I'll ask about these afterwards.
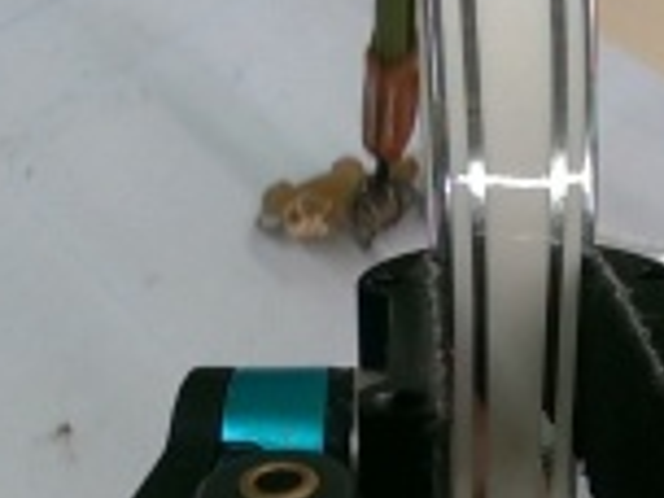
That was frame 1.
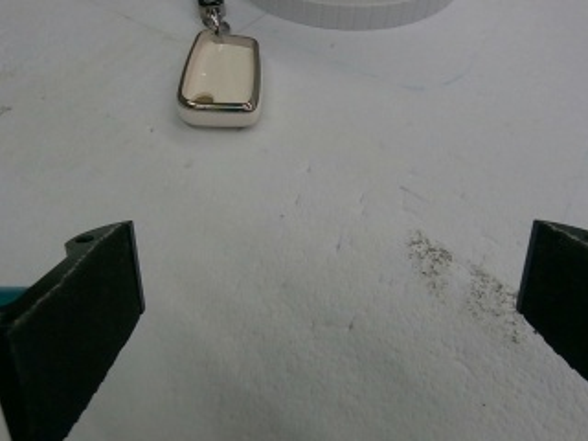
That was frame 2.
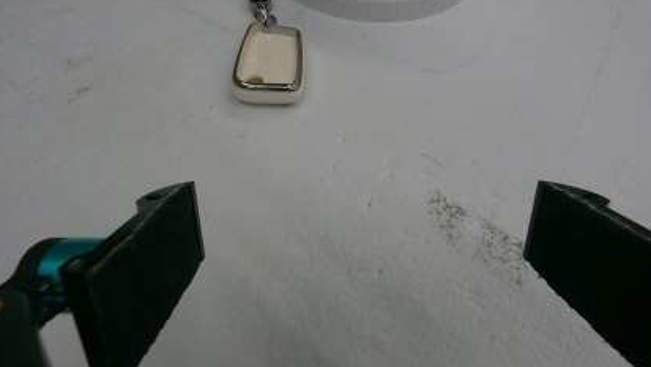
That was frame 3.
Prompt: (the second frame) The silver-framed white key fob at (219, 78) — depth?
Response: 0.204 meters.

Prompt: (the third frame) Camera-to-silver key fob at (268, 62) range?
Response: Roughly 0.204 meters.

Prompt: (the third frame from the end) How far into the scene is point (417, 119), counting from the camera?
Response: About 0.264 meters from the camera.

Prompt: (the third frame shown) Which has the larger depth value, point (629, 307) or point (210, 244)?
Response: Point (210, 244) is farther.

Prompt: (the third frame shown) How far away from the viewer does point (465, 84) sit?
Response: 0.212 meters.

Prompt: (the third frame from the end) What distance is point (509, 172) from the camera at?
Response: Point (509, 172) sits about 0.094 meters away.

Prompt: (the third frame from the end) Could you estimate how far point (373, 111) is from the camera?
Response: The camera is 0.258 meters from point (373, 111).

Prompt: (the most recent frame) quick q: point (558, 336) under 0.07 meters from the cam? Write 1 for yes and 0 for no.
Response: 0

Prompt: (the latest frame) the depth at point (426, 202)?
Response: 0.165 meters or so.

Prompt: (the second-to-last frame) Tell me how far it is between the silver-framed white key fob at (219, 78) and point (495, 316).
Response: 0.166 meters

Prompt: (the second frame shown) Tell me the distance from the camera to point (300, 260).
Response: Approximately 0.158 meters.

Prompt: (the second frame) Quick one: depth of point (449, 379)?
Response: Roughly 0.134 meters.

